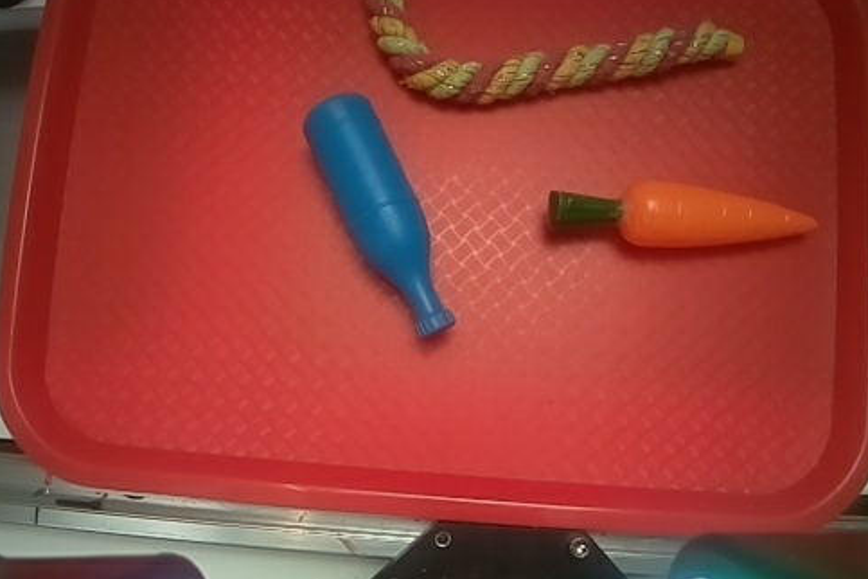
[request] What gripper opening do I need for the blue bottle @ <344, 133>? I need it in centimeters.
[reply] My estimate is 3.2 cm.
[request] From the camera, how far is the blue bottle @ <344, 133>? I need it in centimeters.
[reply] The depth is 24.8 cm.
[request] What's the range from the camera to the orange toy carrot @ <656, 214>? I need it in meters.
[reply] Roughly 0.259 m.
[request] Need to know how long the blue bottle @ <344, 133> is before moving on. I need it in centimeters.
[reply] It comes to about 10.8 cm.
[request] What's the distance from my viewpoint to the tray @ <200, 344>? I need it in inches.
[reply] It's roughly 11.0 in from the lens.
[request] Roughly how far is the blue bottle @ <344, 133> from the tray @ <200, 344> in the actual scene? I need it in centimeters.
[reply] 11.8 cm or so.
